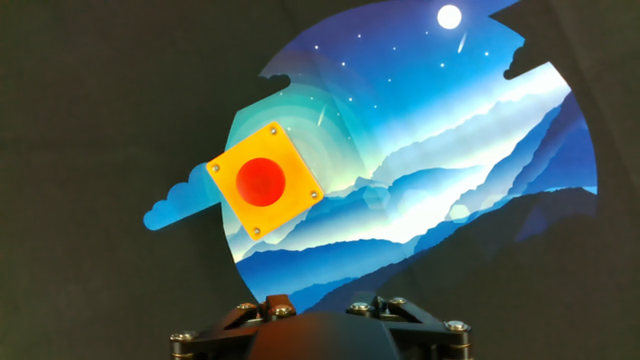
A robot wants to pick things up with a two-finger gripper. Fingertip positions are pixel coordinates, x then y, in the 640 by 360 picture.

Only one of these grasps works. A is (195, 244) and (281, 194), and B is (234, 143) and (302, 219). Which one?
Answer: B

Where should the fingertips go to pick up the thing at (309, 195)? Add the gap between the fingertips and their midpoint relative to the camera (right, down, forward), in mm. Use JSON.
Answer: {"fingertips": [[227, 207], [313, 152]], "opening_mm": 90, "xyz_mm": [-47, -5, 398]}

